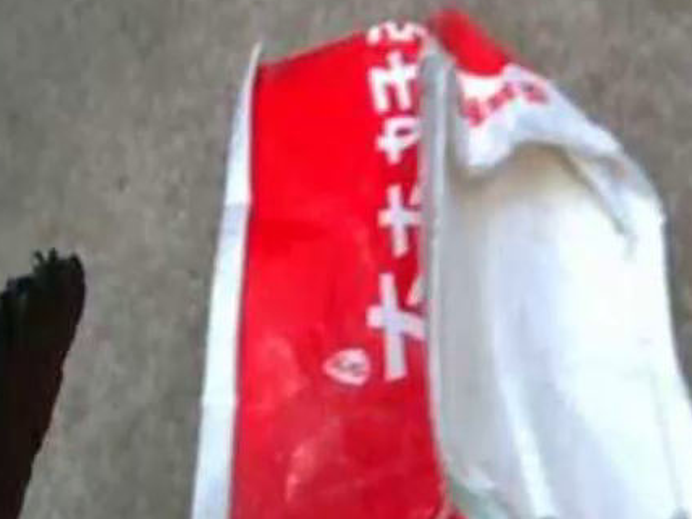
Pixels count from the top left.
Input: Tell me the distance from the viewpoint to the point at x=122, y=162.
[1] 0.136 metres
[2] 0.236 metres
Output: [2]
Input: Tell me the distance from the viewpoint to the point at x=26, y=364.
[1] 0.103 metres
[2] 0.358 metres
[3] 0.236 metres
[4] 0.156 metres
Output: [1]
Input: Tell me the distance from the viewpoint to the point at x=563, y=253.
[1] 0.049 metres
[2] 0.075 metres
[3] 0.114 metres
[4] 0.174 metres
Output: [4]
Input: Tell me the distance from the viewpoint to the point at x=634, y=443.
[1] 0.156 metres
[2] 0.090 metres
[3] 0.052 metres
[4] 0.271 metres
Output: [1]
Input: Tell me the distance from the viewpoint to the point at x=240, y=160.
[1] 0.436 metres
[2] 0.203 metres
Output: [2]
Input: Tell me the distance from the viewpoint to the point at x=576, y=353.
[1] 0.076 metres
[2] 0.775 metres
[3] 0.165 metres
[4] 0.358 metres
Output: [3]
